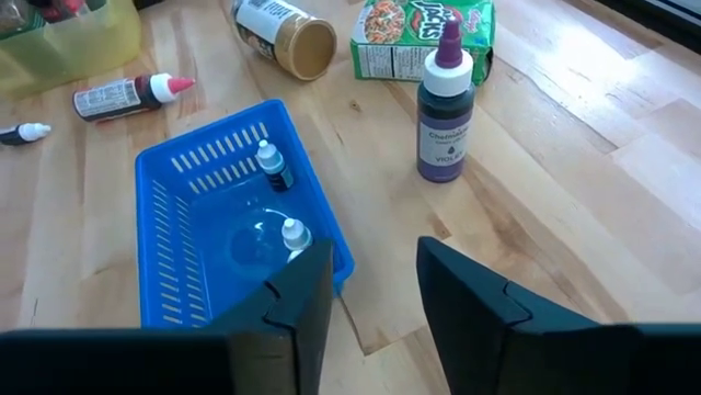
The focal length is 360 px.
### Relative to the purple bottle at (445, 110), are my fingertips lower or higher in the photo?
Lower.

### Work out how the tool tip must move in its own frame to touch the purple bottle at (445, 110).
Right 0.047 metres, up 0.028 metres, forward 0.120 metres.

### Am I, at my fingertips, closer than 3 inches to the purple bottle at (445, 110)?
No.

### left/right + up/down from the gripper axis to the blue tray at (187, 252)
Left 0.125 metres, down 0.071 metres.

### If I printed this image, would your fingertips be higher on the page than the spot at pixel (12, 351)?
Yes.

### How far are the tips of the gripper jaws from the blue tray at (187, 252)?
0.191 metres.

